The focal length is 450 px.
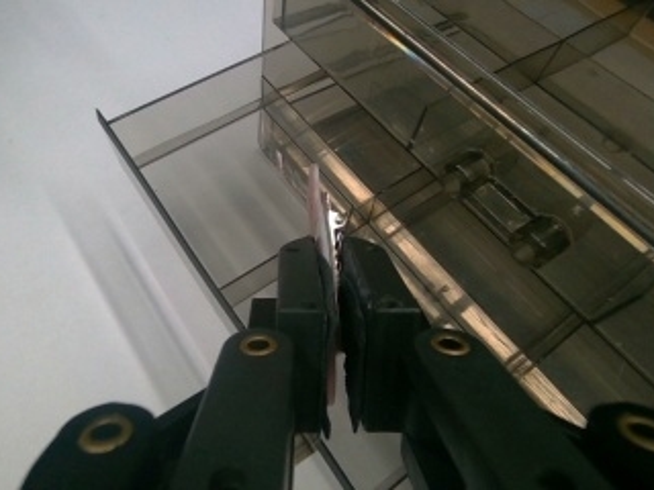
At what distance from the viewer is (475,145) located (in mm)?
123

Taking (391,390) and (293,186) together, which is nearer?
(391,390)

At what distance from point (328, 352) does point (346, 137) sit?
0.108 meters

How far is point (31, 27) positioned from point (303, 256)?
279 millimetres

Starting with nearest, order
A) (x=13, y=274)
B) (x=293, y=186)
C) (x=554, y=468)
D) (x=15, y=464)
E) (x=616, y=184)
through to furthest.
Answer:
(x=554, y=468) → (x=616, y=184) → (x=15, y=464) → (x=13, y=274) → (x=293, y=186)

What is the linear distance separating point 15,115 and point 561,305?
0.261m

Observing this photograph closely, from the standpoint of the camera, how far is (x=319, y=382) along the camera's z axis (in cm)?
7.4

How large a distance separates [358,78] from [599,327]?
100 mm

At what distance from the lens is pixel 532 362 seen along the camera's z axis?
0.468 ft

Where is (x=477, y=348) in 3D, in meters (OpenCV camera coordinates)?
(0.023, 0.016, 0.071)

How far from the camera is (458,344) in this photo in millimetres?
72

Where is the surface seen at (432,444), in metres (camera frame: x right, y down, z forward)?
(0.015, 0.029, 0.067)

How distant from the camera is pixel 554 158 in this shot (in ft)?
0.347

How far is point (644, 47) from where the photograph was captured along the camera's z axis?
7.60 inches

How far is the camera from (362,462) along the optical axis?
0.529 feet

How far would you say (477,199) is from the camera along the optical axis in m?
0.121

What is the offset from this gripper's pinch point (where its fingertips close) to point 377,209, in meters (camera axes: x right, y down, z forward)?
(0.019, -0.020, 0.058)

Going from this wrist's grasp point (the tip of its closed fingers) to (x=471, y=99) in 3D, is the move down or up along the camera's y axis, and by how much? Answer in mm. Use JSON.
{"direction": "up", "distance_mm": 44}

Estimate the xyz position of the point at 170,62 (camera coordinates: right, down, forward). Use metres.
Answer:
(-0.094, -0.110, 0.259)

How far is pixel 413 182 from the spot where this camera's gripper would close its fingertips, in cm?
5.4

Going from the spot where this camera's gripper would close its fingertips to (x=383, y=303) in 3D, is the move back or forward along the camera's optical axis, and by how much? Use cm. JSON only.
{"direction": "back", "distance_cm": 3.5}

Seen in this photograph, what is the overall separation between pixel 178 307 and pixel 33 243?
7.2 centimetres

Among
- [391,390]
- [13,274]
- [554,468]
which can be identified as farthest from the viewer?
[13,274]

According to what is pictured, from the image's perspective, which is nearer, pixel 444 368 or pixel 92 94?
pixel 444 368

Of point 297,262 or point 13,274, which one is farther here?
point 13,274

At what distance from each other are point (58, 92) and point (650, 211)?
26.7 centimetres

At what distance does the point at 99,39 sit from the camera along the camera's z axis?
261mm
